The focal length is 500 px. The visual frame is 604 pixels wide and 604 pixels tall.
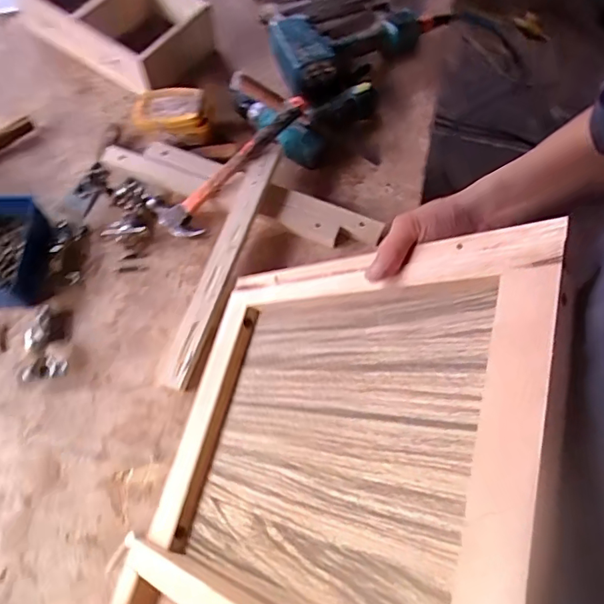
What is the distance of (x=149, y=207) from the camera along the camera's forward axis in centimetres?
75.0

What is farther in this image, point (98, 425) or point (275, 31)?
point (275, 31)

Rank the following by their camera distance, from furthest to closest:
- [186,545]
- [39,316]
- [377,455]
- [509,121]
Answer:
[509,121] > [39,316] > [186,545] > [377,455]

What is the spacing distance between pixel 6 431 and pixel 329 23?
2.645ft

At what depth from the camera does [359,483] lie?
14.85 inches

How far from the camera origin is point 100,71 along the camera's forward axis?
87.0cm

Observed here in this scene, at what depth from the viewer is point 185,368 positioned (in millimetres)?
638

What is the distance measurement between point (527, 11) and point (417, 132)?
1.653 m

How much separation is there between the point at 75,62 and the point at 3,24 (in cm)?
18.2

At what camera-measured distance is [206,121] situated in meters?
0.767

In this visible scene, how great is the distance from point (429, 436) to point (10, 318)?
0.601 m

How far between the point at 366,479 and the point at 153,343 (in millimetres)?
406

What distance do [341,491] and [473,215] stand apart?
0.250 metres

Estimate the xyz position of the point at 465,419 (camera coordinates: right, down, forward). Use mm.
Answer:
(111, 80, 337)

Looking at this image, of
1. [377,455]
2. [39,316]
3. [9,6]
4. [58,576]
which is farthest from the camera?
[9,6]

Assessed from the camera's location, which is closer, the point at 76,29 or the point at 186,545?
the point at 186,545

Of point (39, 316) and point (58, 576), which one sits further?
point (39, 316)

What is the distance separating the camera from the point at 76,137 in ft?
2.714

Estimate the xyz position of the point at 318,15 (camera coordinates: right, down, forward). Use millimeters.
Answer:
(29, -502, 880)

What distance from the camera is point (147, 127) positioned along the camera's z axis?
2.488 feet

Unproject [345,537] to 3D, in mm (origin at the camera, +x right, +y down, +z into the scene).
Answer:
(31, 171, 364)

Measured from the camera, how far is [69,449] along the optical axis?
2.040 feet

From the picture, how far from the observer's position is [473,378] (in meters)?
0.345
